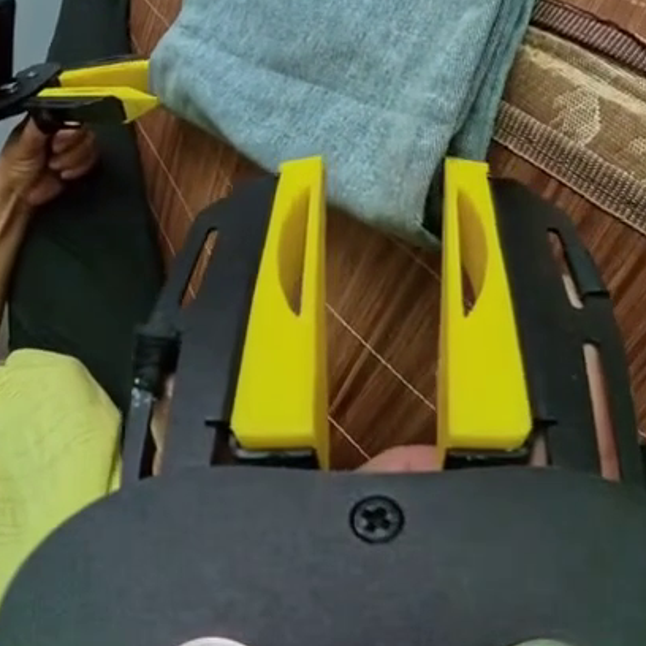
- lens-to-pixel x=7, y=246 distance: 37.5 cm
- depth diff pixel x=621, y=263 - pixel x=255, y=398: 5.4 cm
- pixel x=205, y=409 camera range: 7.3 cm
- camera proximity pixel x=274, y=320 vs pixel x=344, y=429: pixel x=274, y=320
- pixel x=41, y=30 depth estimate: 93.9 cm
- line length pixel x=344, y=429 to pixel x=41, y=30: 136.5 cm
